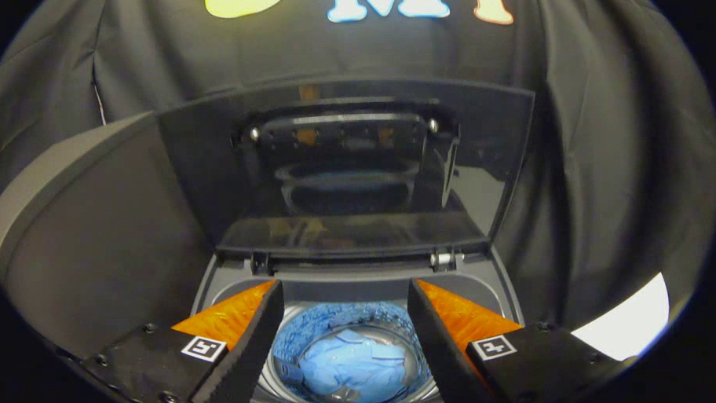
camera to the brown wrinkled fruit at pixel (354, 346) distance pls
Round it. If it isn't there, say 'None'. None
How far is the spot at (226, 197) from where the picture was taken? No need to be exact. 251 millimetres
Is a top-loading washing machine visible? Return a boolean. true
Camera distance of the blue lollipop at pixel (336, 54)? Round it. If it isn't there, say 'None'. None
